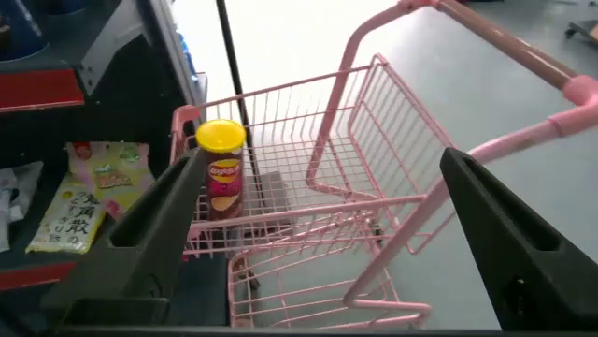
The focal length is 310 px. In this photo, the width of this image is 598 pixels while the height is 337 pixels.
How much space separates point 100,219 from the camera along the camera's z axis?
693 mm

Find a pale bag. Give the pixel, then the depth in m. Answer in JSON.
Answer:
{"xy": [75, 211], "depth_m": 0.693}

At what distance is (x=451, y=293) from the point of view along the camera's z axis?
3.585ft

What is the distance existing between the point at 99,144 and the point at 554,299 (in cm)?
69.9

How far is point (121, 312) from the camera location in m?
0.062

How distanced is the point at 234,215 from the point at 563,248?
0.498m

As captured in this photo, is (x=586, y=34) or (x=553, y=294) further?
(x=586, y=34)

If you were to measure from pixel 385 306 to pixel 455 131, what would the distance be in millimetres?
1287

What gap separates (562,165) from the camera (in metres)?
1.514

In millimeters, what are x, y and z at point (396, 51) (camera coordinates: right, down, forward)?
(755, -891, 2280)

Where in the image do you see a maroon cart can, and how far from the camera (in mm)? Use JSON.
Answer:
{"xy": [222, 168], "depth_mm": 450}

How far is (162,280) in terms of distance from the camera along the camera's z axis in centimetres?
8.5

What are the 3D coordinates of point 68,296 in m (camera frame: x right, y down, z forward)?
(-0.047, 0.026, 0.063)

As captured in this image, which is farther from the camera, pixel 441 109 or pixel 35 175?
pixel 441 109

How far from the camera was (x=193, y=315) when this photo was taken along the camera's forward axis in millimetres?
936

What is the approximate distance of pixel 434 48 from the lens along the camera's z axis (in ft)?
7.521

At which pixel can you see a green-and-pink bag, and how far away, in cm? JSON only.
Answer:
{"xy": [114, 164], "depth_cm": 59.7}

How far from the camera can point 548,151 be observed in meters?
1.575

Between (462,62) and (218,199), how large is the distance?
2285 mm
